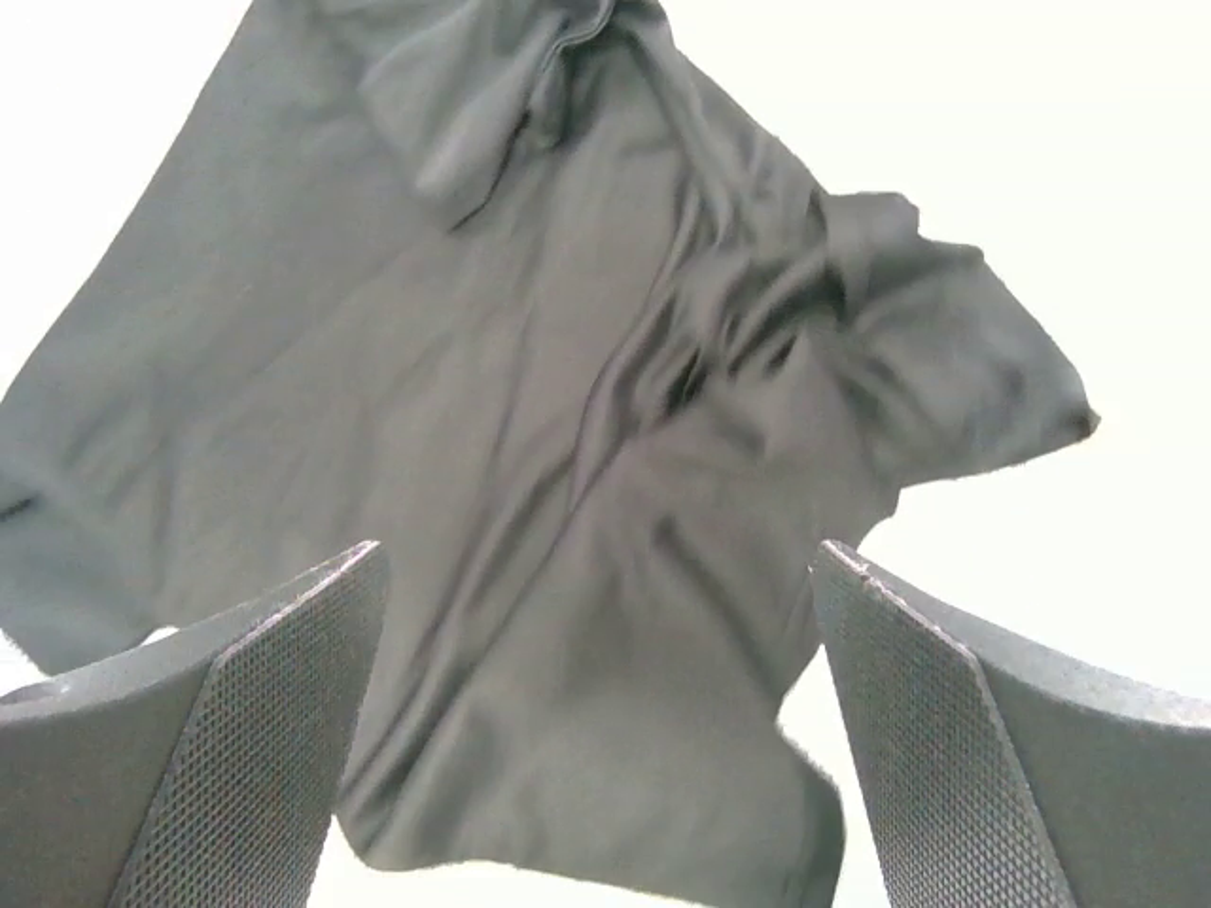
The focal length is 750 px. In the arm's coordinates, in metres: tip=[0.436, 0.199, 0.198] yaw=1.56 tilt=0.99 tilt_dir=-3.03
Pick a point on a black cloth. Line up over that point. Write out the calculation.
Black cloth: at (464, 288)
Going straight down, the gripper lands at: (683, 550)
Error right in the image ≈ -0.105 m
Error up in the image ≈ 0.126 m
Image right, in the arm's axes = (cos(yaw), sin(yaw)) = (cos(1.56), sin(1.56)) = (0.011, 1.000)
Image up, in the arm's axes = (-sin(yaw), cos(yaw)) = (-1.000, 0.011)
Move = error right × image right + error up × image up = -0.105 × (0.011, 1.000) + 0.126 × (-1.000, 0.011) = (-0.127, -0.104) m
Target = tip + move = (0.436, 0.199) + (-0.127, -0.104) = (0.309, 0.095) m
Length of the move = √((-0.127)² + (-0.104)²) = 0.164 m
Lined up before moving (within 0.02 m)? 0.164 ≥ 0.02, so no
